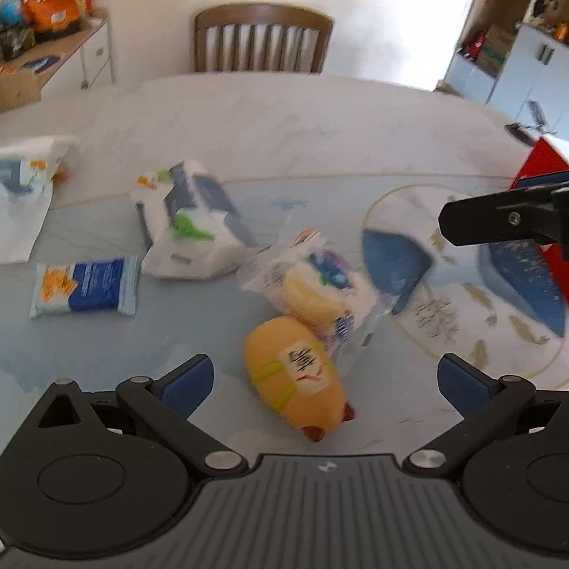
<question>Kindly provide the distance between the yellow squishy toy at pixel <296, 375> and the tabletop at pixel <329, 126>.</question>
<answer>about 366 mm</answer>
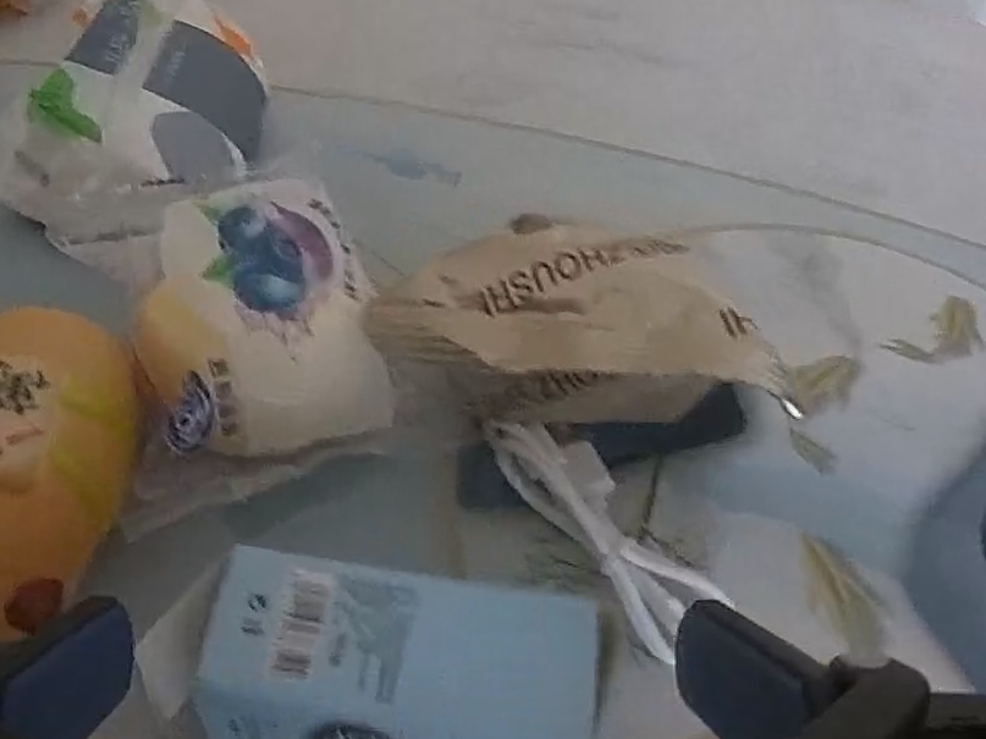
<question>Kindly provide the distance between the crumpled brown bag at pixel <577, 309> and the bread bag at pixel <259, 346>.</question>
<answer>about 69 mm</answer>
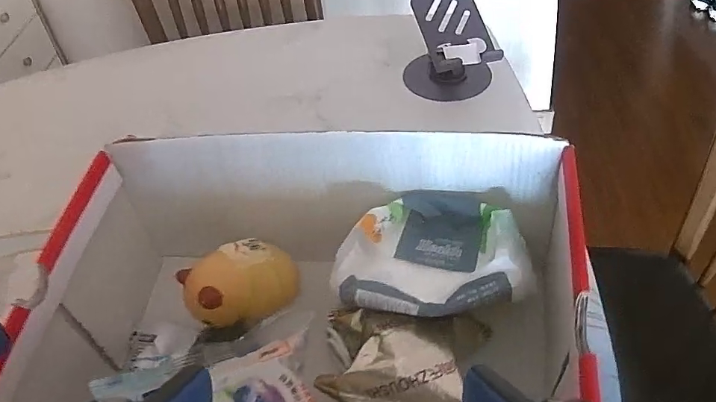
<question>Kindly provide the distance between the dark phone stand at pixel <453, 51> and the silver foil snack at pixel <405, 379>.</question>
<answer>about 300 mm</answer>
